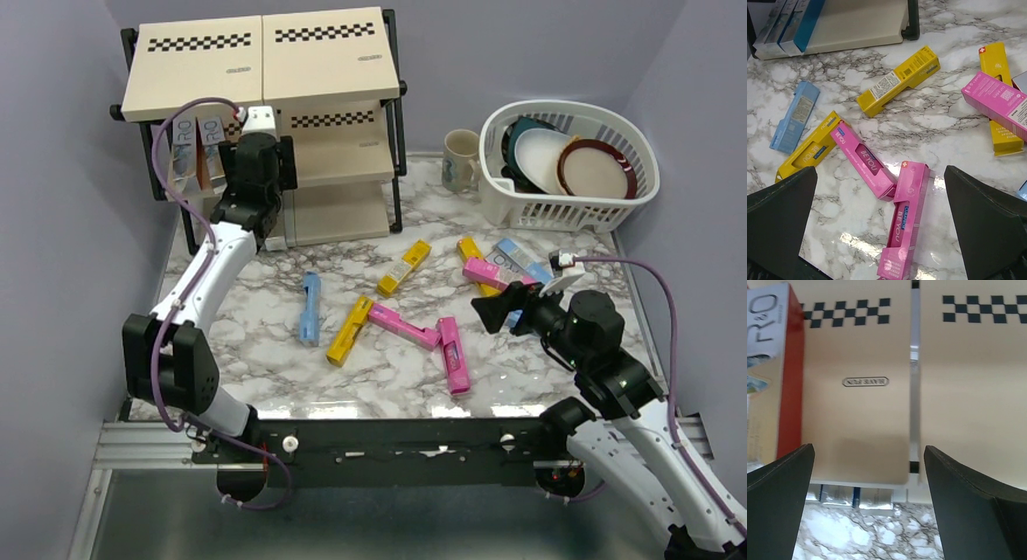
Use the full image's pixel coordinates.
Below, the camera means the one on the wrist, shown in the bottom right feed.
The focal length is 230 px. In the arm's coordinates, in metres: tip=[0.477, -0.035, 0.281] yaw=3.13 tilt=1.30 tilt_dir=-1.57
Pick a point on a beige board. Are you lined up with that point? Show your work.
Beige board: pixel (857, 414)
Spot straight below the gripper: (871, 462)
Gap right in the image: about -0.011 m
Gap up in the image: about 0.042 m
Image right, in the arm's axes = (cos(yaw), sin(yaw)) = (cos(3.13), sin(3.13)) = (-1.000, 0.012)
Image up, in the arm's axes = (-sin(yaw), cos(yaw)) = (-0.012, -1.000)
Move = gap right * image right + gap up * image up = -0.011 * (-1.000, 0.012) + 0.042 * (-0.012, -1.000) = (0.010, -0.042) m
New position = tip + move = (0.477, -0.035) + (0.010, -0.042) = (0.487, -0.077) m
Distance to move = sqrt(0.010^2 + (-0.042)^2) = 0.043 m
Lined up (within 0.02 m)? 0.043 >= 0.02, so no
